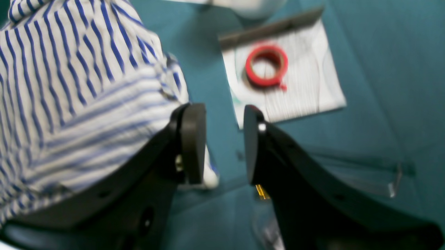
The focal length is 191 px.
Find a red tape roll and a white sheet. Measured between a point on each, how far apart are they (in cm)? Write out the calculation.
Red tape roll: pixel (266, 66), depth: about 22.2 cm
White sheet: pixel (284, 79), depth: about 22.0 cm
Gap in the image plane: about 2.7 cm
Depth gap = 22.2 - 22.0 = 0.2 cm
Total distance = sqrt(gap in the image plane^2 + depth gap^2) = sqrt(2.7^2 + 0.2^2) = 2.7 cm
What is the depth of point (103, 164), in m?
0.237
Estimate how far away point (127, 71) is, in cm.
23.7
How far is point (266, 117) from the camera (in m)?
0.219
